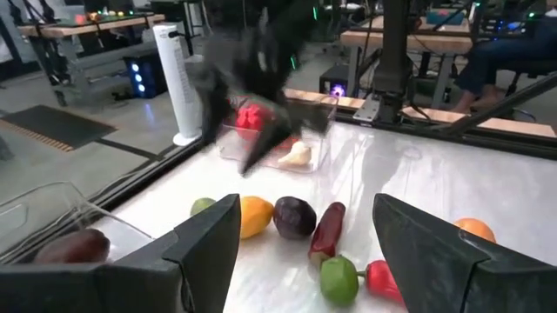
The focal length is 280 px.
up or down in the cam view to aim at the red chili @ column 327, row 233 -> down
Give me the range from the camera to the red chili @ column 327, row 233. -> about 0.386 m
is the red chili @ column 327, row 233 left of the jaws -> no
